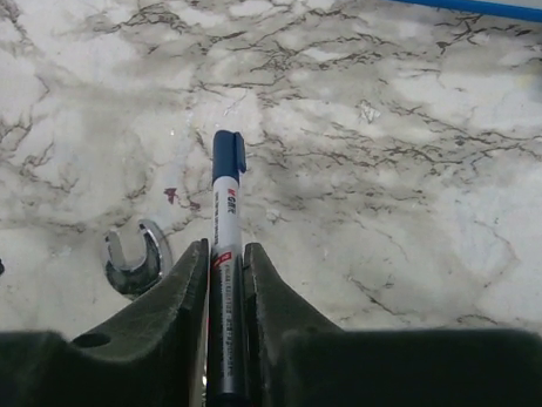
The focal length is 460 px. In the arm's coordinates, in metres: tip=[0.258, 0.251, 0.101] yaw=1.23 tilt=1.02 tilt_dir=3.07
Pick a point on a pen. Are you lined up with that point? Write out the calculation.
Pen: at (227, 399)
Spot straight below the gripper: (229, 254)
Offset right in the picture: about 0.018 m
Offset up in the picture: about -0.031 m
Picture right, in the arm's axes = (cos(yaw), sin(yaw)) = (cos(1.23), sin(1.23)) = (0.334, 0.942)
Picture up, in the arm's axes = (-sin(yaw), cos(yaw)) = (-0.942, 0.334)
Move = offset right * picture right + offset up * picture up = 0.018 * (0.334, 0.942) + (-0.031) * (-0.942, 0.334) = (0.035, 0.007) m
New position = tip + move = (0.258, 0.251) + (0.035, 0.007) = (0.293, 0.258) m
Distance to move = sqrt(0.035^2 + 0.007^2) = 0.036 m
Lined up (within 0.02 m)? 0.036 >= 0.02, so no
